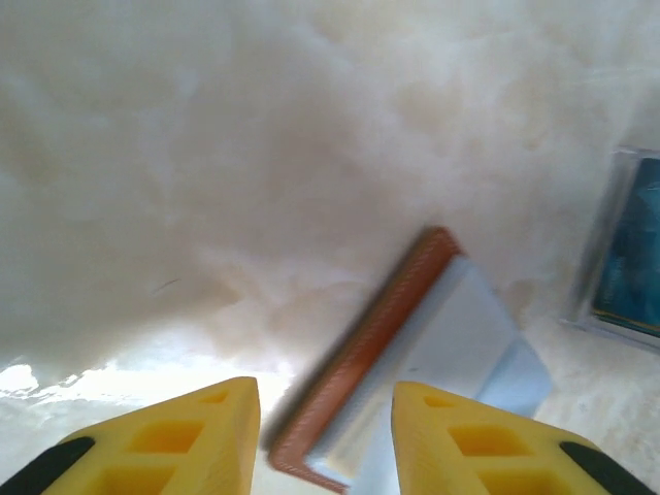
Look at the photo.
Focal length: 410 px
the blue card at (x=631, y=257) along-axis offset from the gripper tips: 129 millimetres
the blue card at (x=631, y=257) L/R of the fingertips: right
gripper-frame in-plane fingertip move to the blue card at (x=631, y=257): right: 168 millimetres, down: 28 millimetres
